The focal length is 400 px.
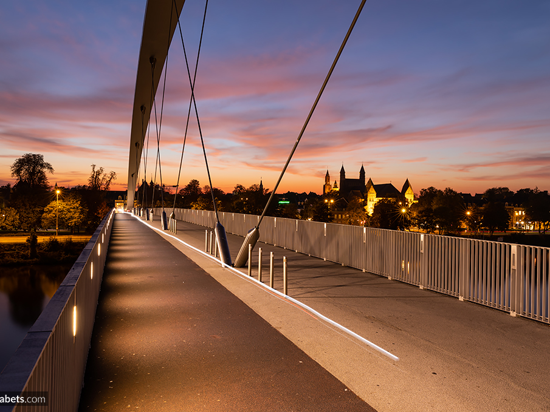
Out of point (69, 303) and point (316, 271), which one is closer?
point (69, 303)

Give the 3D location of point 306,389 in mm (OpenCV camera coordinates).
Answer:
(366, 2142, 4678)

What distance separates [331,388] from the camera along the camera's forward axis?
4.70m

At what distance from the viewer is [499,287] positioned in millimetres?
8408

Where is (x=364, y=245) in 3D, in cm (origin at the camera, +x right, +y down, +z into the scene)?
(290, 129, 1312)

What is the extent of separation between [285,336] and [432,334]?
97.3 inches

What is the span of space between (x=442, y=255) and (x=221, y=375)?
6920mm

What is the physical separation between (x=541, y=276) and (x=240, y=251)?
833 centimetres

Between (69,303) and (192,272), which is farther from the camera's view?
(192,272)

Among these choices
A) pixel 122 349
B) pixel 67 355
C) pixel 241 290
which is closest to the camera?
pixel 67 355

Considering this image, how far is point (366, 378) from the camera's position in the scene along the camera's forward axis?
16.4ft

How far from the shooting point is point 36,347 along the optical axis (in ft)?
8.18

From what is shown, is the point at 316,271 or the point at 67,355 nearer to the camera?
the point at 67,355

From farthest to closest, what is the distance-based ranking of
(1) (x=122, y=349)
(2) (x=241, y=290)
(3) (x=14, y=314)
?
(3) (x=14, y=314)
(2) (x=241, y=290)
(1) (x=122, y=349)

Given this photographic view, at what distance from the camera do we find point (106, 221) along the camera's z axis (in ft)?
56.0

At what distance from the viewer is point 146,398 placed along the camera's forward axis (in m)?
4.39

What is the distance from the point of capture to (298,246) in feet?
59.6

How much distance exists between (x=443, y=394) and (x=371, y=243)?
8296 mm

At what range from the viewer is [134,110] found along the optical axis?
35.0 metres

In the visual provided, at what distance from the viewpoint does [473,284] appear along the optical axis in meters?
9.13

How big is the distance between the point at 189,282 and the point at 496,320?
7.42 m

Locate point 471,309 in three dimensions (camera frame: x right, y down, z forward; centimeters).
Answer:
(411, 217, 852)

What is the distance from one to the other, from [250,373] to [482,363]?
3.17m
